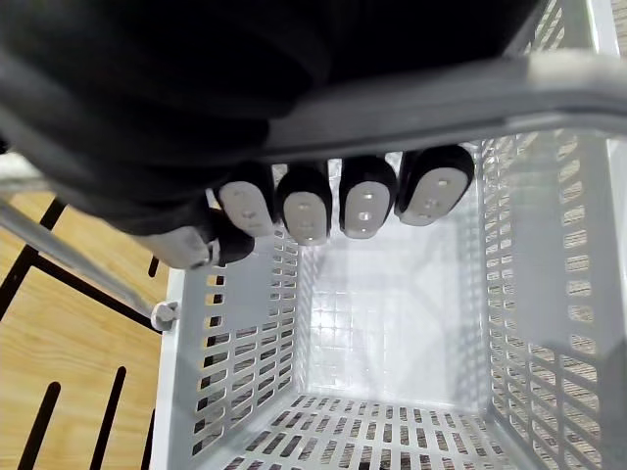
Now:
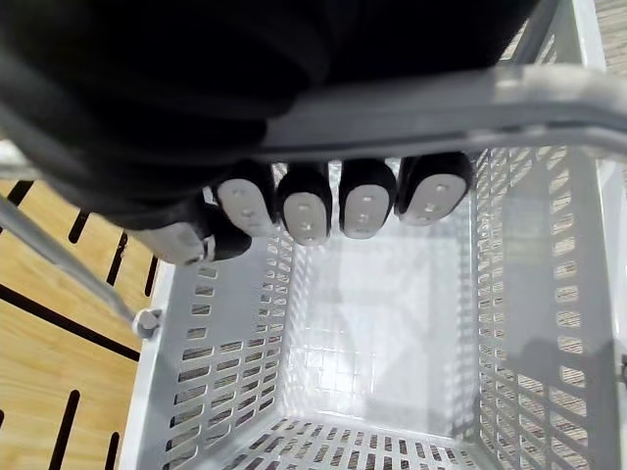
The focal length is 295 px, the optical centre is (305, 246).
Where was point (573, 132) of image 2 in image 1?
on the gripper
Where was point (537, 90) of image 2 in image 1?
moved
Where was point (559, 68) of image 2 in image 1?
on the gripper
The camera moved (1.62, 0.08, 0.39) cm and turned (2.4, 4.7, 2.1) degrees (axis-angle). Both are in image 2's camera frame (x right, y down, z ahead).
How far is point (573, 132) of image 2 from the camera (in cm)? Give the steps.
Match in image 1: it moves with the camera, so can't triangulate
Depth ≈ 5.4 cm
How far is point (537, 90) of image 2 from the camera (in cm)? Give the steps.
Match in image 1: it moved, so can't triangulate
Depth ≈ 5.1 cm
